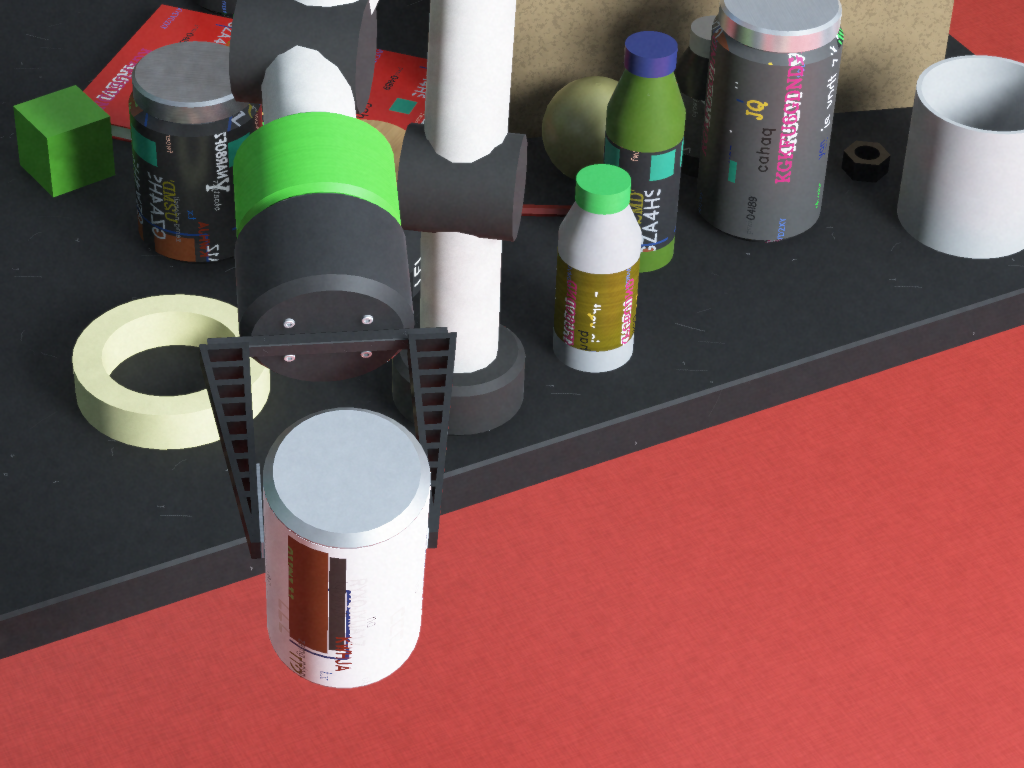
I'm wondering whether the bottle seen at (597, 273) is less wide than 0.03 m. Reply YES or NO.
NO
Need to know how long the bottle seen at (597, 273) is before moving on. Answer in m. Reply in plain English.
From one end to the other, the bottle seen at (597, 273) is roughly 0.12 m.
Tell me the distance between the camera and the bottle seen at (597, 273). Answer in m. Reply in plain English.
Relative to the camera, the bottle seen at (597, 273) sits at a depth of 1.34 m.
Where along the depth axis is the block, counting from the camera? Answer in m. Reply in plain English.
From the viewpoint of this photo, the block is 1.48 m away.
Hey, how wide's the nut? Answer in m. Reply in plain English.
From the image, the width of the nut is estimated at 0.03 m.
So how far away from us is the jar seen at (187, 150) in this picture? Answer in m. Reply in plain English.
The distance from the camera to the jar seen at (187, 150) comes out to 1.39 m.
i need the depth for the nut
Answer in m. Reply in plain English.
The range from the camera to the nut is 1.53 m.
